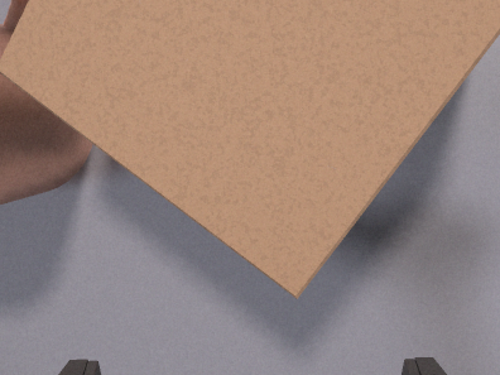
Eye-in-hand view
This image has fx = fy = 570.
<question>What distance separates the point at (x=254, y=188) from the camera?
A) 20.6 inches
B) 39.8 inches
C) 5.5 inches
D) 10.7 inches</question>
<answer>C)</answer>
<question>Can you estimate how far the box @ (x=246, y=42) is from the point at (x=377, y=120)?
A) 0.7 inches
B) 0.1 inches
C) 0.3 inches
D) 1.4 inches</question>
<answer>D)</answer>
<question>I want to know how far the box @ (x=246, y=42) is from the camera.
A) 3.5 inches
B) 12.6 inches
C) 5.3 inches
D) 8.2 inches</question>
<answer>C)</answer>
